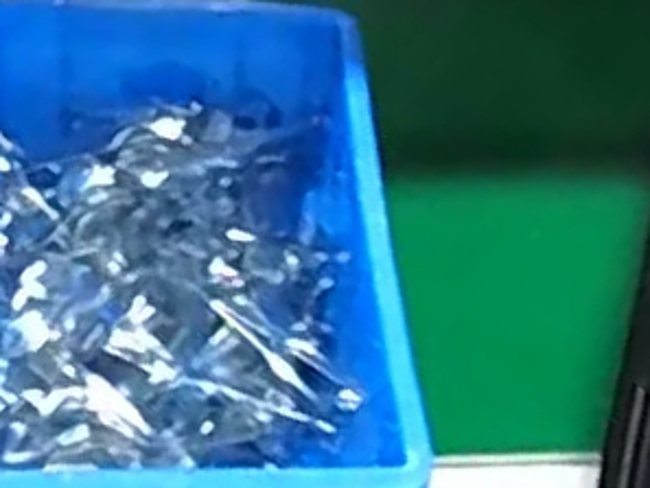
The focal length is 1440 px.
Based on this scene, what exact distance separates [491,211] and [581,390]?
0.252 feet

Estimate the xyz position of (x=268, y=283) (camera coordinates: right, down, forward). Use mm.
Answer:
(-16, 11, 412)

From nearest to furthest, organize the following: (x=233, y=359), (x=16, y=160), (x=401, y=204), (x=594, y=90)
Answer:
(x=233, y=359), (x=16, y=160), (x=401, y=204), (x=594, y=90)

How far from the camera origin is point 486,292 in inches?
18.78

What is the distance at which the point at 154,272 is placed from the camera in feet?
1.353

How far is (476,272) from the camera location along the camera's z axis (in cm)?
48.1

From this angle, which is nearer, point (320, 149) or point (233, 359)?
point (233, 359)

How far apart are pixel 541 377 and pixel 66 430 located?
0.524 feet

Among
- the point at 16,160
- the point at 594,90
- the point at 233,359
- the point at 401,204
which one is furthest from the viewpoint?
the point at 594,90

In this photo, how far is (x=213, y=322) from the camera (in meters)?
0.399

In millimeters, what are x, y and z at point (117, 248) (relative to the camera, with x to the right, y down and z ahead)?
(-60, 1, 414)

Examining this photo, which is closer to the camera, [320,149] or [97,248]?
[97,248]

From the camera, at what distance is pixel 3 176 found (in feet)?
1.437

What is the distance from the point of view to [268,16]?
0.466 metres

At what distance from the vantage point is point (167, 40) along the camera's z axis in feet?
1.529

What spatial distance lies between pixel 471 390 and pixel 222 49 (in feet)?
0.445

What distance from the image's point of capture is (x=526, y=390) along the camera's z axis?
0.453 metres

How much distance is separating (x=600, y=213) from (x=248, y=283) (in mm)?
160

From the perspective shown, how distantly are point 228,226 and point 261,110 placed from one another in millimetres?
61

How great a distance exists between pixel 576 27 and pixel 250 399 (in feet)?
0.866

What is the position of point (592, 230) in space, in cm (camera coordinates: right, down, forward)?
(9.3, -0.5, 50.9)

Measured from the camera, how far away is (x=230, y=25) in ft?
1.531
